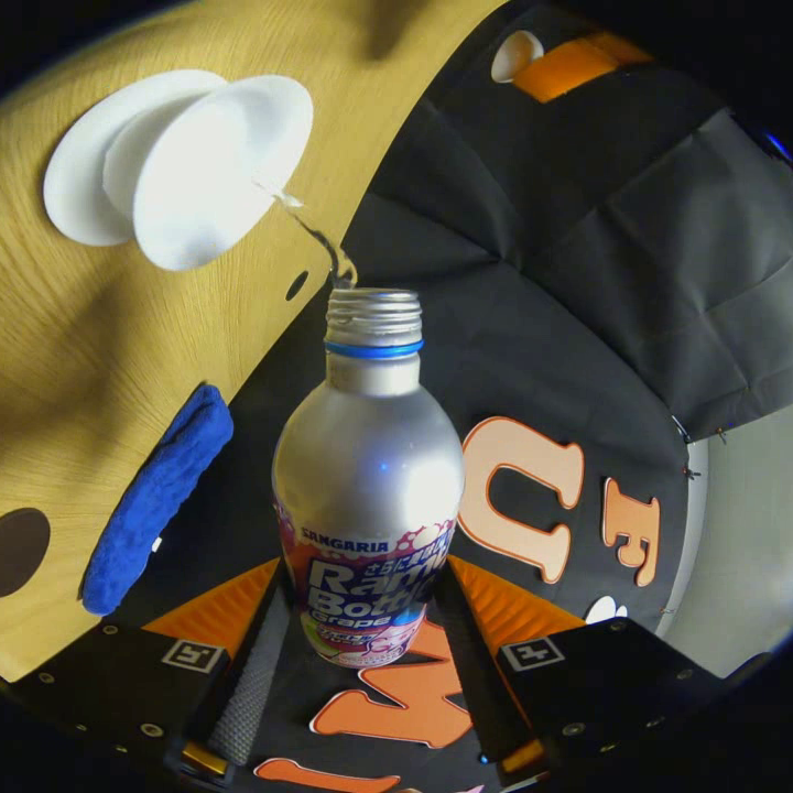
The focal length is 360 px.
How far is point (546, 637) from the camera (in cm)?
7.2
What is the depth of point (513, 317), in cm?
57.7
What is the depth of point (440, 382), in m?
0.567
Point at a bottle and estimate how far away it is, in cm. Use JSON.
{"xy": [368, 463], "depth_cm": 9.1}
